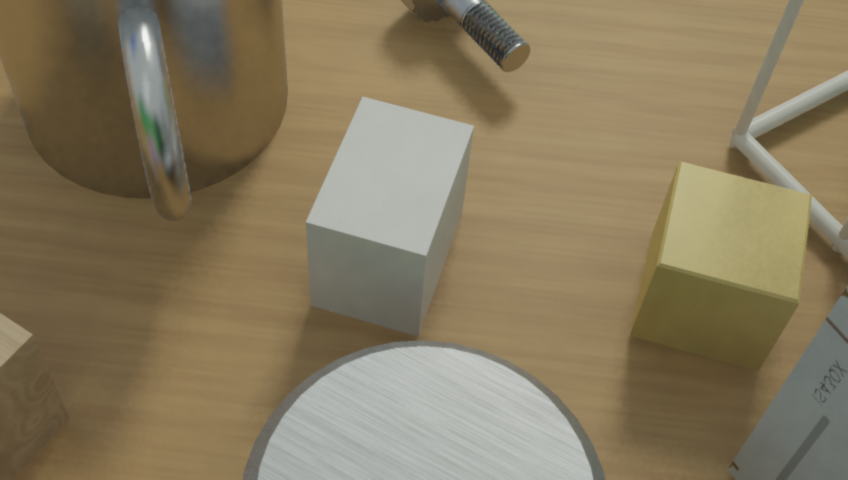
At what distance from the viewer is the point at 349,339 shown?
0.321 m

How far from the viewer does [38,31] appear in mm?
293

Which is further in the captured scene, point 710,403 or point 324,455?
point 710,403

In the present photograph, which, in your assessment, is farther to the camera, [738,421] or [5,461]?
[738,421]

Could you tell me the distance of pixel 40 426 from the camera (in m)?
0.291

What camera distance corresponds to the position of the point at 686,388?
1.041ft

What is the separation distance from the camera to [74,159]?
336 mm

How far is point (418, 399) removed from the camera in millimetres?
272

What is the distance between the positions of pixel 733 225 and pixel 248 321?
13.5 centimetres

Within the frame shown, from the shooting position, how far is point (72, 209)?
1.120ft

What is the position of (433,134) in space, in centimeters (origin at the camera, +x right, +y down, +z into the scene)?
(0.3, -2.9, 31.3)

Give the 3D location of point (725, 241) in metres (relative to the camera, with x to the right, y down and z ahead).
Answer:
(0.079, 0.000, 0.301)

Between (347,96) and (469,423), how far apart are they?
142mm

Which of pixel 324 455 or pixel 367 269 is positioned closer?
pixel 324 455

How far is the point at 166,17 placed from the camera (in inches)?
11.39

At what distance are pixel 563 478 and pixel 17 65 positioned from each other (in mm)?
183

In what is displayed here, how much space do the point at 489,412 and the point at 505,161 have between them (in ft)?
0.366
